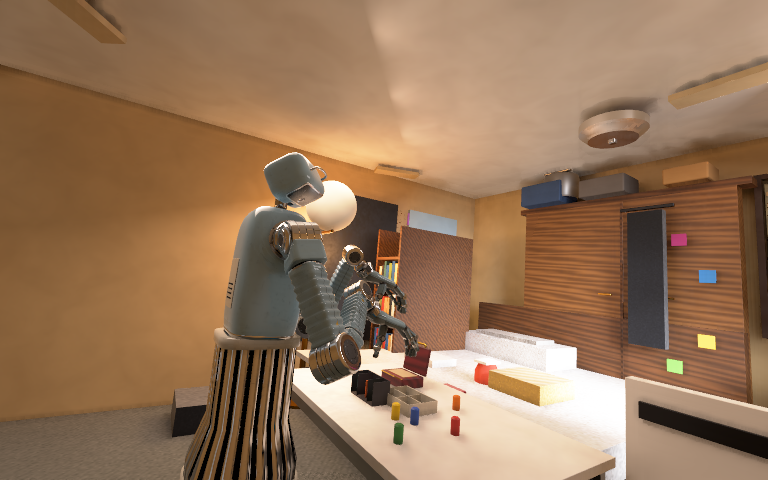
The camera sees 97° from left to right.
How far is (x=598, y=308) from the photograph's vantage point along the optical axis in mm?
3332

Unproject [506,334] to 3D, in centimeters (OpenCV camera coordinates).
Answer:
(130.5, 100.6, 363.7)

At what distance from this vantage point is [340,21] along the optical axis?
1.85 meters

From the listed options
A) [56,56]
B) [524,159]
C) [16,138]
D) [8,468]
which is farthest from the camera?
[524,159]

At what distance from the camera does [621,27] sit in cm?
173.7

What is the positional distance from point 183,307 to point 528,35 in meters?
3.34

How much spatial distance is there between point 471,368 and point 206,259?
8.571 ft

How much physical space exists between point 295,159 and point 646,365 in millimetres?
3437

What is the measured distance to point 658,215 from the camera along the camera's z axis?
2.89m

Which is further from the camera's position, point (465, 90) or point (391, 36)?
point (465, 90)

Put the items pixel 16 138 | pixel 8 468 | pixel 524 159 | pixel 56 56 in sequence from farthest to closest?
pixel 524 159 > pixel 16 138 > pixel 56 56 > pixel 8 468

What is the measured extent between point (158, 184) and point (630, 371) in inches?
177.22

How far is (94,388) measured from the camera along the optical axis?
2.71 m

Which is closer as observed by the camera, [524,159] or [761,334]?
[761,334]

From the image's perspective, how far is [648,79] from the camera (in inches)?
83.52

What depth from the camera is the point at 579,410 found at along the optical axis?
2.10 m

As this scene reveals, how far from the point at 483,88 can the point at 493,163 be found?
1.47 m

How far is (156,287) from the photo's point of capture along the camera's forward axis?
2976 millimetres

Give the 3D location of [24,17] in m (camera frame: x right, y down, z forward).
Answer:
(-2.124, -1.315, 2.018)

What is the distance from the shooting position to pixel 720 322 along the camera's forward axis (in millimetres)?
2599

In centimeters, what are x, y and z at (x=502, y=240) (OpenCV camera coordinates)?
(162.8, 0.7, 469.2)

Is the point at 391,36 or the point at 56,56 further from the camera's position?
the point at 56,56

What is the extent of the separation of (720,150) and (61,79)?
5.44 meters
